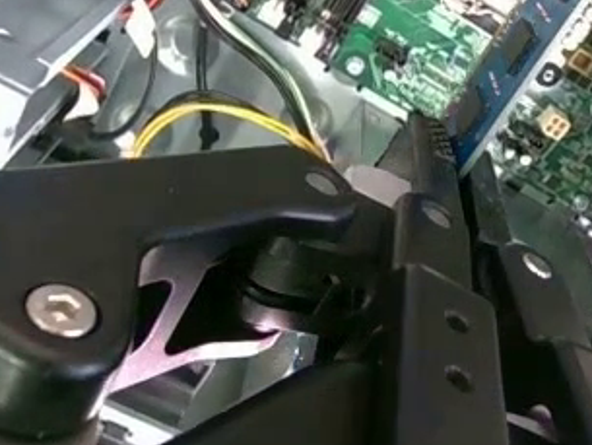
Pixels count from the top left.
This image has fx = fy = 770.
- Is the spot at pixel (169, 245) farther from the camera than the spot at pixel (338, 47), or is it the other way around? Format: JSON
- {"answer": "spot at pixel (338, 47)"}
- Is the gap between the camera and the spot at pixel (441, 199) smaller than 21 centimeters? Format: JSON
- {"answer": true}
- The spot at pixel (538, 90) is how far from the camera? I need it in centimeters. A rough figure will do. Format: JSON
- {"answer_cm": 34}
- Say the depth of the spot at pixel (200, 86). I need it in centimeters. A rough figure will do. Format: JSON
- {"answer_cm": 37}
